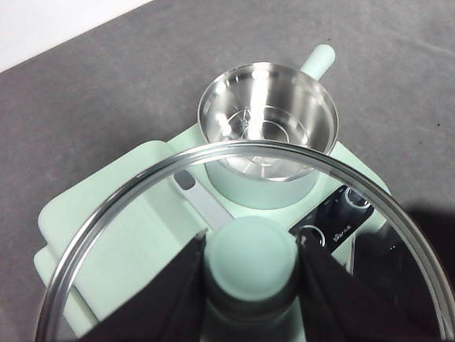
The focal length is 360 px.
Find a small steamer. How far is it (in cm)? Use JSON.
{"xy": [269, 118], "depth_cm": 43.7}
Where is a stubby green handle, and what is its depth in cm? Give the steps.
Pixel: (318, 60)
Opposite edges: (310, 54), (328, 68)
Span in pixels = √((328 − 310)² + (68 − 54)²) = 23 px
Real span ≈ 3.1 cm
Distance from the camera = focal length × real span / span in pixels = 360 × 3.1 / 23 = 48.5 cm
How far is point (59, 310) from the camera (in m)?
0.136
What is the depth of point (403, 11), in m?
0.710
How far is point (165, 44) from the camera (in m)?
0.633
